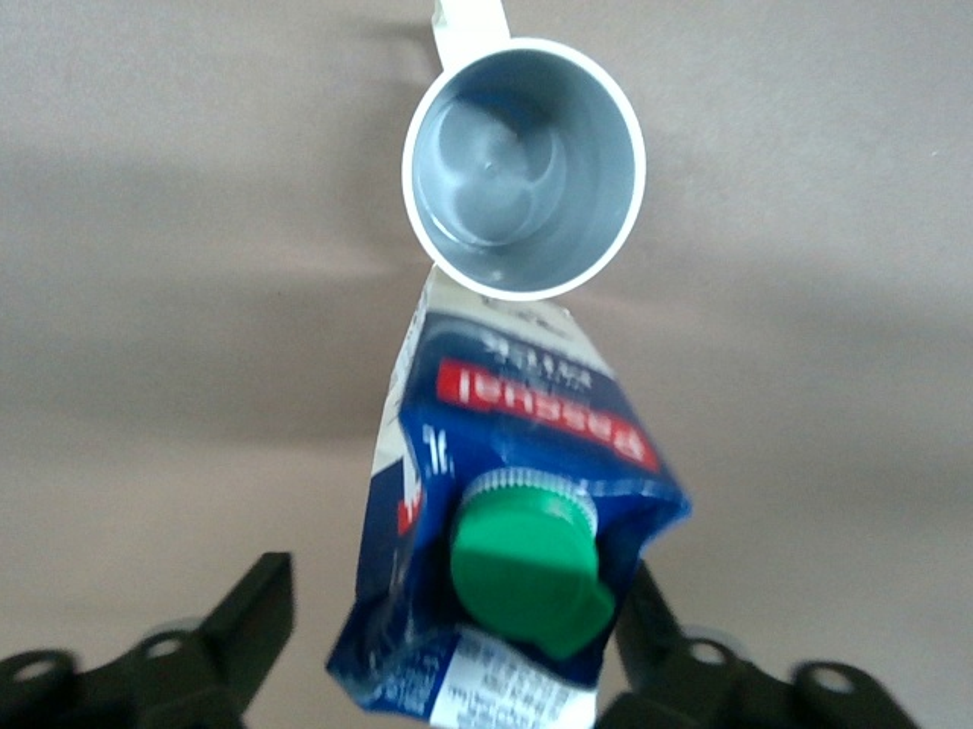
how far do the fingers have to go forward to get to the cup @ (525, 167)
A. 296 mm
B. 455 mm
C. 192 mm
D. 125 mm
D
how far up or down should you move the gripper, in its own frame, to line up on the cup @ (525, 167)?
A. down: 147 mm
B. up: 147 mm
B
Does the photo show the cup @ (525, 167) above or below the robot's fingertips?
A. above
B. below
A
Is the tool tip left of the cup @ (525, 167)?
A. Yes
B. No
A
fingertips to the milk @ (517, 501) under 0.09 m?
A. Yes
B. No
A
